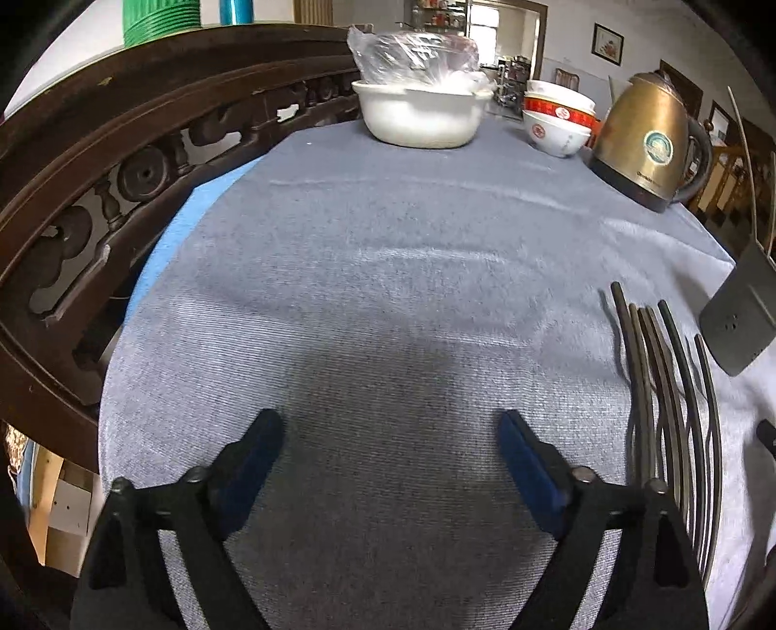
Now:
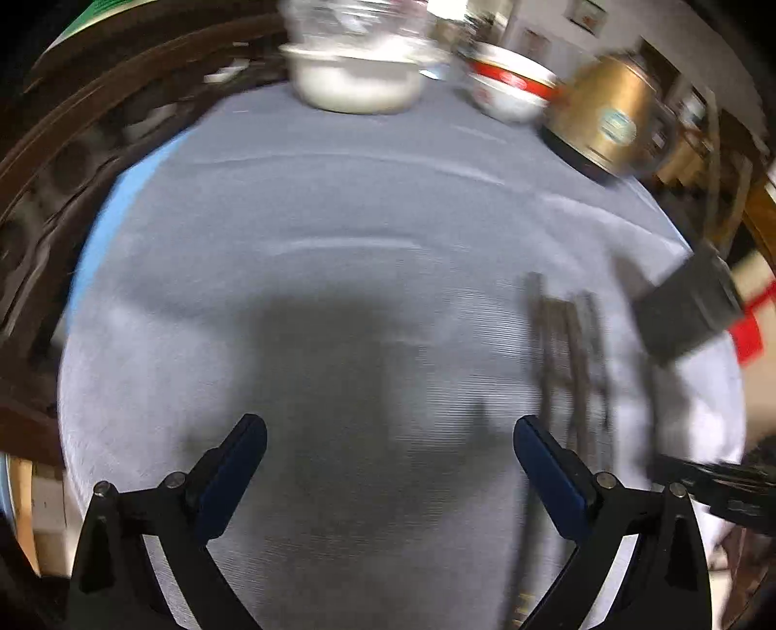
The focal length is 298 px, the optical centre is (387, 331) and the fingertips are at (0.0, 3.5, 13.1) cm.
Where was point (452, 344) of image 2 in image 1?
[548, 347]
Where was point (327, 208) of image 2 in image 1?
[407, 225]
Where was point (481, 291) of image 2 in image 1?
[566, 300]
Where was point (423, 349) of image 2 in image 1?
[520, 350]
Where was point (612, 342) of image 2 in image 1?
[686, 350]
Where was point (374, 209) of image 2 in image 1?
[453, 226]
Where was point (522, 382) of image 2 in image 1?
[612, 384]
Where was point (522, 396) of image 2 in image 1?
[615, 397]
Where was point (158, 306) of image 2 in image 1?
[229, 302]
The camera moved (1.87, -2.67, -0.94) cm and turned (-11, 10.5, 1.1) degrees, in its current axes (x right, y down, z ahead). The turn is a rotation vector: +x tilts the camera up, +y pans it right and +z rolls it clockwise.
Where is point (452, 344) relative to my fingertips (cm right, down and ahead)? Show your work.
Same point in image 1: (548, 347)
Lens distortion: significant, but it mostly cancels in the depth
Without the rotation = (548, 347) rotated by (11, -10.5, -1.1) degrees = (484, 288)
Parallax in y = 288 − 344 = -56 px
Pixels from centre = 288 − 331 = -43 px
Depth = (focal length × move down − pixels from centre × move ahead) ÷ parallax = (298 × (-2.67) − (-43) × (-0.94)) ÷ (-56) = (-795.66 − 40.42) ÷ (-56) = -836.08 ÷ (-56) = 14.9 cm
Right of the camera = (x − centre x) × depth ÷ focal length = (452 − 387) × 14.9 ÷ 298 = 3.2 cm
Down from the camera = (y − centre y) × depth ÷ focal length = (344 − 331) × 14.9 ÷ 298 = 0.7 cm
Offset = (right, down, depth) − fingertips = (3.2, 0.7, 14.9) − (0.0, 3.5, 13.1) = (3.2, -2.8, 1.8) cm
Is that point where the fingertips would close? no
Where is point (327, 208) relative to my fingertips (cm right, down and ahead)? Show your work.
Same point in image 1: (407, 225)
Lens distortion: small
Without the rotation = (407, 225) rotated by (11, -10.5, -1.1) degrees = (348, 154)
Parallax in y = 154 − 208 = -54 px
Pixels from centre = 154 − 331 = -177 px
Depth = (focal length × move down − pixels from centre × move ahead) ÷ parallax = (298 × (-2.67) − (-177) × (-0.94)) ÷ (-54) = (-795.66 − 166.38) ÷ (-54) = -962.04 ÷ (-54) = 17.8 cm
Right of the camera ≈ -3.8 cm
Down from the camera ≈ -8.0 cm
Offset = (right, down, depth) − fingertips = (-3.8, -8.0, 17.8) − (0.0, 3.5, 13.1) = (-3.8, -11.5, 4.7) cm
Is that point where the fingertips would close? no
